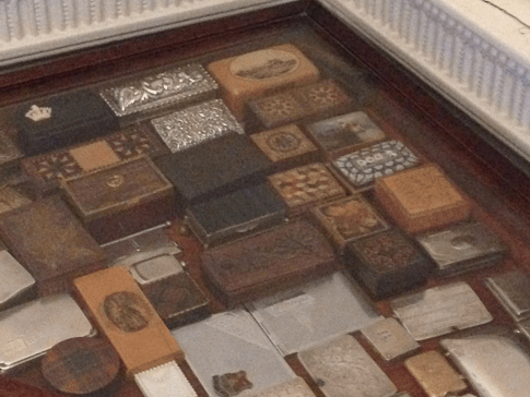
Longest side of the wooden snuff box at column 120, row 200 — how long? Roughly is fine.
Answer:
Around 0.08 m, longest side.
